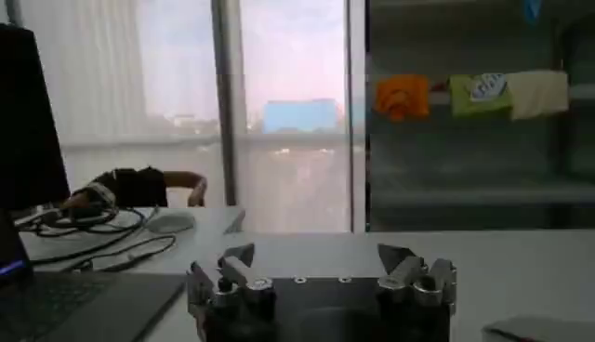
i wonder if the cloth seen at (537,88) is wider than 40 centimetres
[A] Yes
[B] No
[B]
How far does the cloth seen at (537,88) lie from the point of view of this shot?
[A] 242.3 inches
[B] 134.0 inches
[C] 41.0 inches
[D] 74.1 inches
[C]
